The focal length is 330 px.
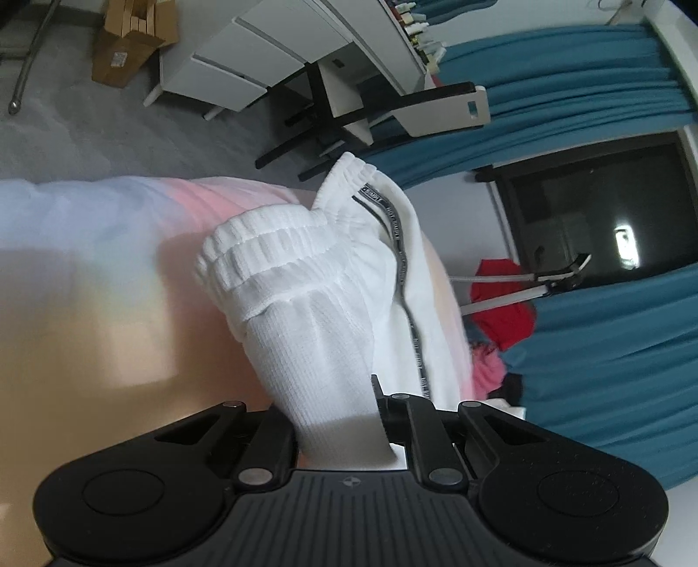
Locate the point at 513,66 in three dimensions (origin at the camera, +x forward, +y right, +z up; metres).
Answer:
(1.375, 0.962, 1.410)

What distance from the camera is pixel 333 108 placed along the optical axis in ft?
3.67

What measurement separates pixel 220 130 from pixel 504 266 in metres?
1.40

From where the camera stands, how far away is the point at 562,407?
1589 mm

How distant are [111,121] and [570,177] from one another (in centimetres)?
224.9

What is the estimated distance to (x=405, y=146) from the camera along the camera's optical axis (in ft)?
5.64

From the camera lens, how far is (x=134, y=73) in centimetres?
66.3

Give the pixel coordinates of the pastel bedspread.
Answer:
(87, 269)

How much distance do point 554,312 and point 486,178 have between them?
2.774ft

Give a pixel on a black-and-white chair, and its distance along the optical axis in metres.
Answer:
(391, 108), 1.060 metres

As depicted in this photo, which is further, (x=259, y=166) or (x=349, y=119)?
(x=259, y=166)

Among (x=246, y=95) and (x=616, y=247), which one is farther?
(x=616, y=247)

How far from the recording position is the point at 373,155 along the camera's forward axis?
5.873ft

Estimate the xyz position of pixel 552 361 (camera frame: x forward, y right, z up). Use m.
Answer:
(1.604, 1.148, -0.321)

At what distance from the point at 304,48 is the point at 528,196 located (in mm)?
1509

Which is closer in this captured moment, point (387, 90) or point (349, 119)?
point (349, 119)

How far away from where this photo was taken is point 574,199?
155.9cm

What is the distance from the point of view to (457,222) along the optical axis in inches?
70.35

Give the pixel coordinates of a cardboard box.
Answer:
[127,49]

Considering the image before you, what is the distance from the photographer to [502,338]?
1431mm
